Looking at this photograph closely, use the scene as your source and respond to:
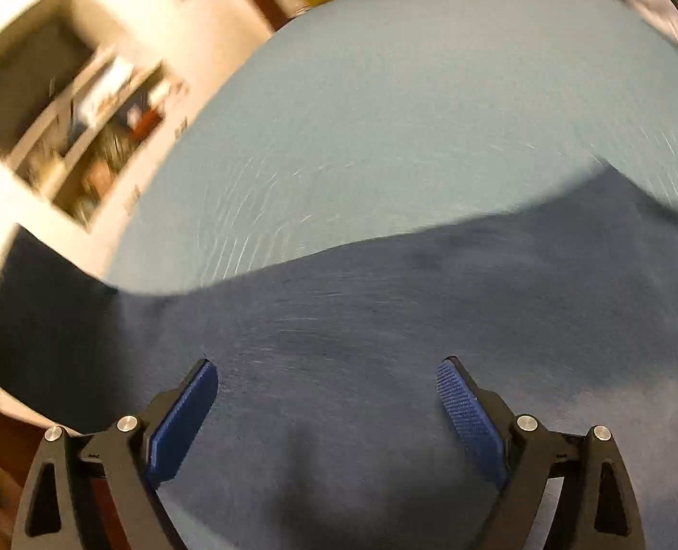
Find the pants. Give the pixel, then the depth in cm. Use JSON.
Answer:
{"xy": [374, 348], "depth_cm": 15.9}

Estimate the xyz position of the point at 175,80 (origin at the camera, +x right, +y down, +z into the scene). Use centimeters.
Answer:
(-98.4, -121.1, 134.2)

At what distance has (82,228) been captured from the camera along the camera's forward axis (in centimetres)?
112.6

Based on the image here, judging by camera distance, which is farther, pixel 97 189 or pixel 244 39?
pixel 244 39

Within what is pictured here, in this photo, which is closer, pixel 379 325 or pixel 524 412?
pixel 524 412

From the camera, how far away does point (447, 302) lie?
6.05 inches

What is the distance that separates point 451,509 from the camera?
10.2cm

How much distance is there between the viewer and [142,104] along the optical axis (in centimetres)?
124.2

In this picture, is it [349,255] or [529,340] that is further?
[349,255]

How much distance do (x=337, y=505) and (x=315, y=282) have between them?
13.9 centimetres

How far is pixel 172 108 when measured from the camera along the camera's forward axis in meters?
1.372

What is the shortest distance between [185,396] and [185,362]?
0.158m

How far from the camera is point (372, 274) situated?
7.18 inches

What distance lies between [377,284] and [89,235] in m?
1.676

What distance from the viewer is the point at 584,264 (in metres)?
0.124

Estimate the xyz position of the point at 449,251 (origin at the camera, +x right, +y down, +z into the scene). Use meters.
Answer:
(0.065, -0.014, 0.167)

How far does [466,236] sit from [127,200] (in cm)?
167.3

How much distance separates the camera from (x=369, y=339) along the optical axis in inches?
6.44
